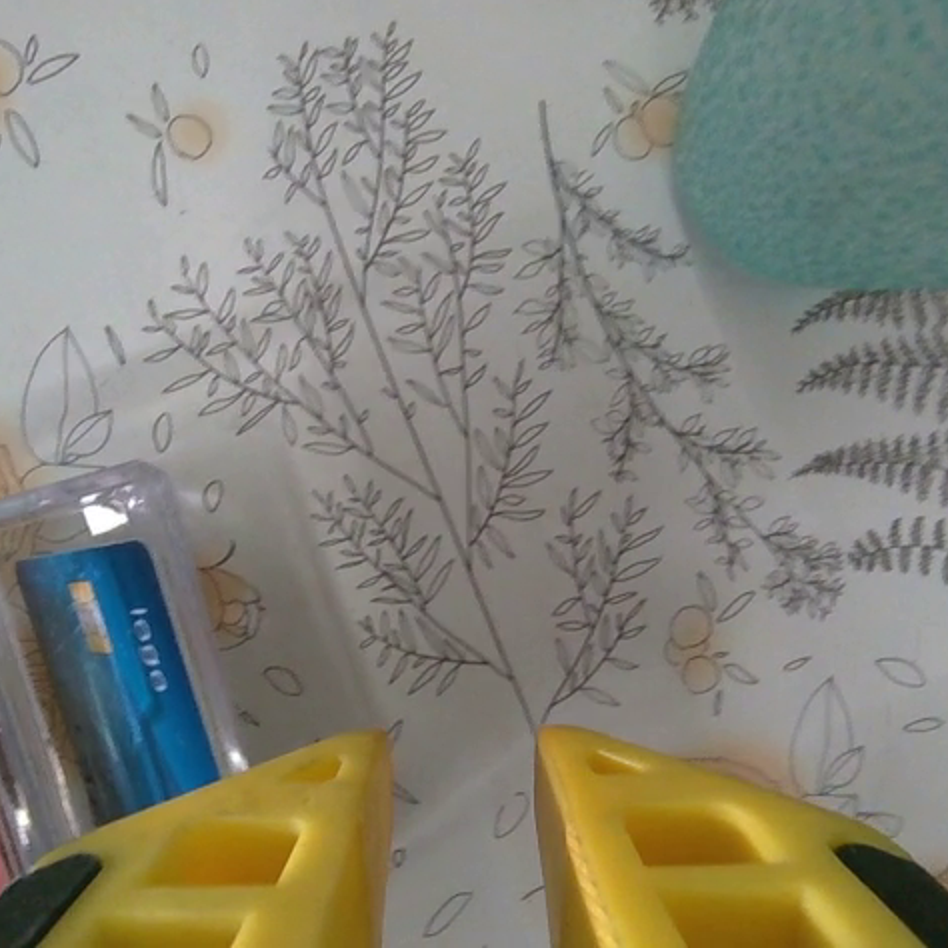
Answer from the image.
The z-distance from the camera to the teal cup located at (891,129) is 9 cm.
In my own camera frame, to point at the teal cup located at (891,129) I have to go up.
